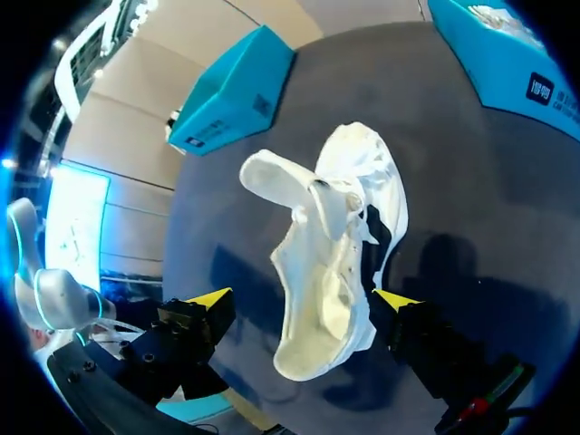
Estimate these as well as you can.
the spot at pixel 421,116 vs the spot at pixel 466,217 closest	The spot at pixel 466,217
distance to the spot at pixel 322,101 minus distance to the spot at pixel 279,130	-0.049 m
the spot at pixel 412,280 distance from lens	0.189 m
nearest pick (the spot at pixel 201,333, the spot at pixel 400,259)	The spot at pixel 201,333
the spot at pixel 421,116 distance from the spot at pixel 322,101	0.185 m
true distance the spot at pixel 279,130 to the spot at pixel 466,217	0.355 m
